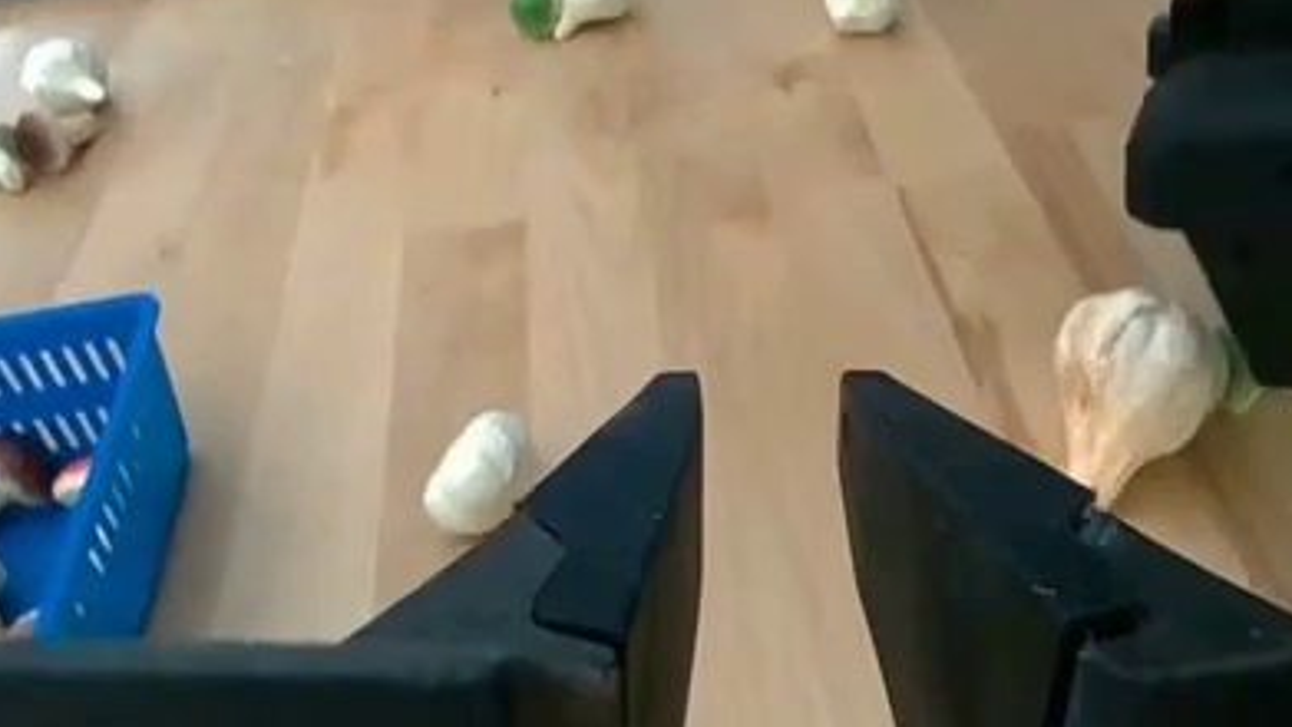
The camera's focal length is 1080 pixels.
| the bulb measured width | 0.046 m |
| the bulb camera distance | 0.286 m |
